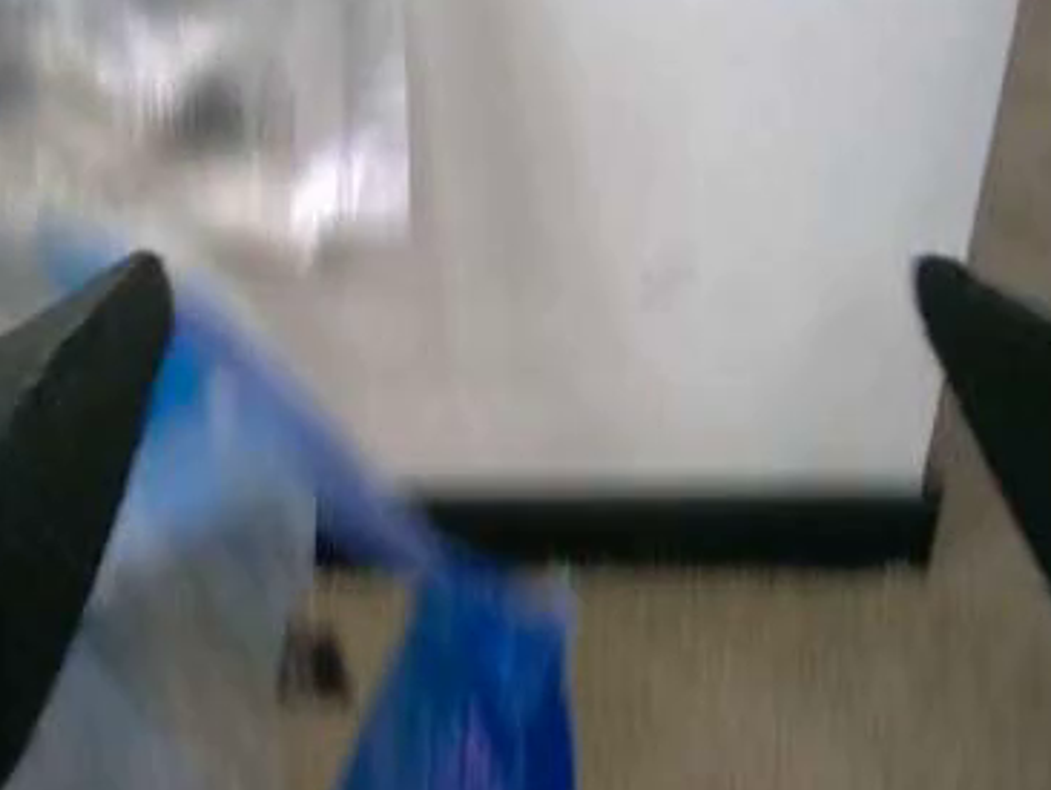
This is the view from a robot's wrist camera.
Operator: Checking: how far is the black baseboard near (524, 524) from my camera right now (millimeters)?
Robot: 569 millimeters
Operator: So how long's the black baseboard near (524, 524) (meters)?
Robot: 0.310 meters
